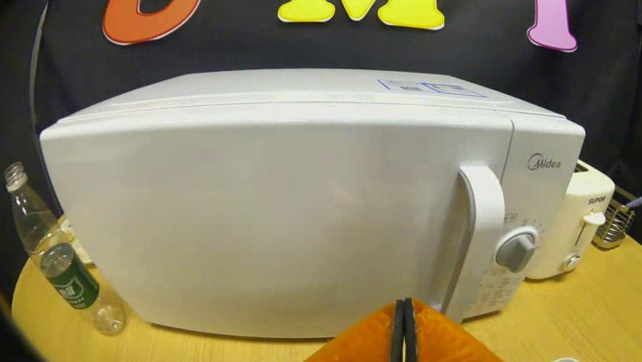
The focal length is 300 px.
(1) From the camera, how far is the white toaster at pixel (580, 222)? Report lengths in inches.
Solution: Its depth is about 8.7 inches.
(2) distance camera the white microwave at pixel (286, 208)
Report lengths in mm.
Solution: That's 167 millimetres.
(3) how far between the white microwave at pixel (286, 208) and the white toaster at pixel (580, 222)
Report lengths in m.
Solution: Best guess: 0.300 metres.
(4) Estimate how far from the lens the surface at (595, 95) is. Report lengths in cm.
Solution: It's roughly 49.5 centimetres from the lens.
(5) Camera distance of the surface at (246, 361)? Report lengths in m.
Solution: I'd estimate 0.232 metres.
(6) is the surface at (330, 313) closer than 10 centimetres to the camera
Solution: nope
